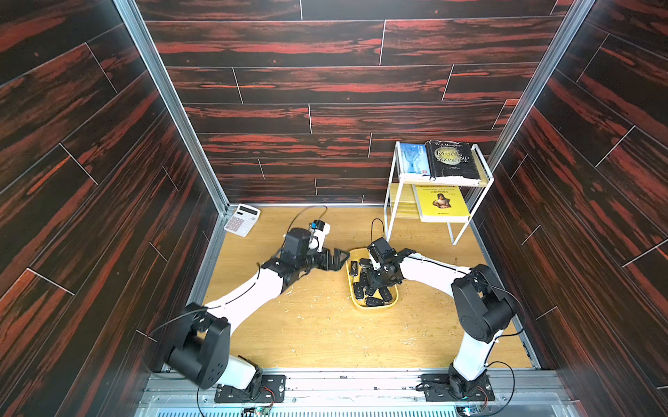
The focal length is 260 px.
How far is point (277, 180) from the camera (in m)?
1.143
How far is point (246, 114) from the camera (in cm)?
90.5
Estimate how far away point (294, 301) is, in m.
0.934
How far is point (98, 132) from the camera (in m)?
0.608
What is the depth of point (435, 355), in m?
0.818
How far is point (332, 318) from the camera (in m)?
0.889
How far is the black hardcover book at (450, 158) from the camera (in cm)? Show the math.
Edge pixels: (427, 159), (474, 158)
True size ≈ 16.0 cm
Apparent size = √((474 − 427)² + (159 − 158)²) = 47 px
Distance = focal length × true size ÷ apparent size = 260 × 16.0 ÷ 47 = 88.5 cm
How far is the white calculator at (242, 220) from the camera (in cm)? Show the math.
Edge pixels: (234, 234), (250, 205)
True size ≈ 15.0 cm
Apparent size = √((250 − 234)² + (234 − 205)²) = 33 px
Distance = focal length × true size ÷ apparent size = 260 × 15.0 ÷ 33 = 118.2 cm
